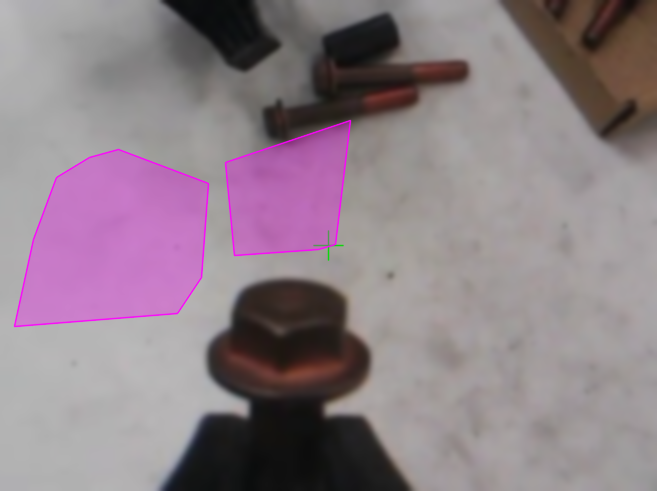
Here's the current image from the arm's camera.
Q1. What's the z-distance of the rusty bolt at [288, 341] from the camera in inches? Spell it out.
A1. four inches

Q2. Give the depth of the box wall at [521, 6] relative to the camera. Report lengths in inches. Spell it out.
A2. sixteen inches

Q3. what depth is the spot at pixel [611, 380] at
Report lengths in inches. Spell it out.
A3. fifteen inches

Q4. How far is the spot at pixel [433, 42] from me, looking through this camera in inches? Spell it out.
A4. seventeen inches

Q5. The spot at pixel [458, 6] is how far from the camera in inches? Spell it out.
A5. seventeen inches

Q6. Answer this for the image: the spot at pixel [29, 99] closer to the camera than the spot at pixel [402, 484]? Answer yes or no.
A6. no

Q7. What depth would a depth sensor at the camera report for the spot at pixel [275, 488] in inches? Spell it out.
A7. four inches

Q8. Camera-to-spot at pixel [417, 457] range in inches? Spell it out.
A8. fifteen inches

